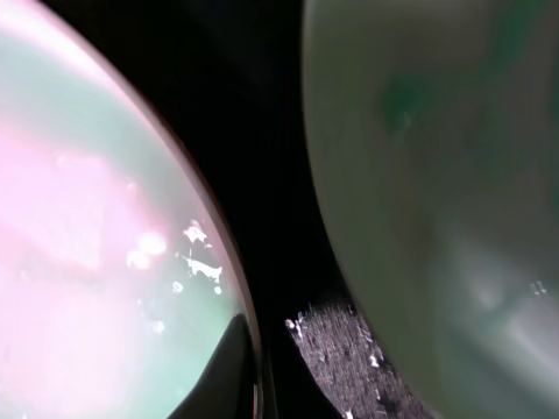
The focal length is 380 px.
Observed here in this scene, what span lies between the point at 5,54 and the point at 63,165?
0.03 meters

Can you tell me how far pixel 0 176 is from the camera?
0.336 ft

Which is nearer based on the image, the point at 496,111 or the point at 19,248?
the point at 496,111

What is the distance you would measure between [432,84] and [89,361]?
4.96 inches

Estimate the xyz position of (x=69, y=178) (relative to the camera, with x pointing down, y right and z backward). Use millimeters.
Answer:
(-8, -58, -100)

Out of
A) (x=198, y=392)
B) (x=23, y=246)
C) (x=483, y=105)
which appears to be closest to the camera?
(x=198, y=392)

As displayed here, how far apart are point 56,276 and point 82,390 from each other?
4.2 centimetres

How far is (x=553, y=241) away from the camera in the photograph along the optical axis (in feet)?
0.29

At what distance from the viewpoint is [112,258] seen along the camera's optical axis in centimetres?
10.6

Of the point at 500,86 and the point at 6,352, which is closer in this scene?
the point at 500,86

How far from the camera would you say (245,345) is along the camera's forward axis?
0.08 metres

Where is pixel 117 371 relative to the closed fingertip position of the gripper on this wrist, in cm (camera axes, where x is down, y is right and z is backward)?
(1.8, -4.5, -2.3)

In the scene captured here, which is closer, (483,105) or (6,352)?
(483,105)

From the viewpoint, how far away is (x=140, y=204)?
0.10 metres

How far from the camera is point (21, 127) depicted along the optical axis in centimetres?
9.7

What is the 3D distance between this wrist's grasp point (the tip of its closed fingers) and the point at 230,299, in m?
0.01

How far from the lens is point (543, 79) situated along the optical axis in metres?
0.08

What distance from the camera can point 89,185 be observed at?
9.9 centimetres

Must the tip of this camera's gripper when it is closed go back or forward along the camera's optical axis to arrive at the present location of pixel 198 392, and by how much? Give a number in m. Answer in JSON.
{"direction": "back", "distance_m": 0.035}

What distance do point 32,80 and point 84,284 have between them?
0.06 m

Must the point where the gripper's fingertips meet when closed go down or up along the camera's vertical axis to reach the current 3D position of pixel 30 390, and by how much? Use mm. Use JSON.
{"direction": "down", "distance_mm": 29}

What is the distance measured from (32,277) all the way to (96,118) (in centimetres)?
5.7

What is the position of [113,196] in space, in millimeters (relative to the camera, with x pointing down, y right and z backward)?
(-4, -45, -99)

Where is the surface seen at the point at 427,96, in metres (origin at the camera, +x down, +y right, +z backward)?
(-0.024, 0.031, -0.081)

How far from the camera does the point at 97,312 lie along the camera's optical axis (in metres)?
0.11

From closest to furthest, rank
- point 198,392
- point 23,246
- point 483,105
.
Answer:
point 198,392 → point 483,105 → point 23,246
